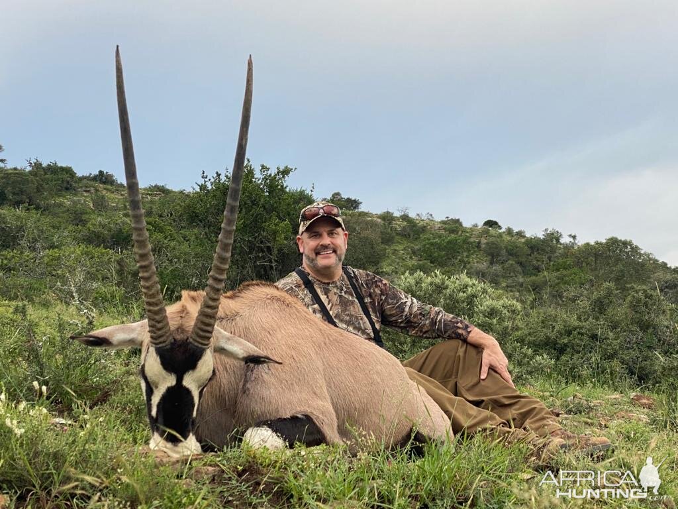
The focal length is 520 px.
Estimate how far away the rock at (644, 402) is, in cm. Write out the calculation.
Endpoints: (631, 396), (654, 406)
Physical span ≈ 35.1 cm
Apparent span = √((654 − 631)² + (406 − 396)²) = 25 px
Distance = focal length × physical span ÷ apparent span = 520 × 35.1 ÷ 25 = 730.1 cm
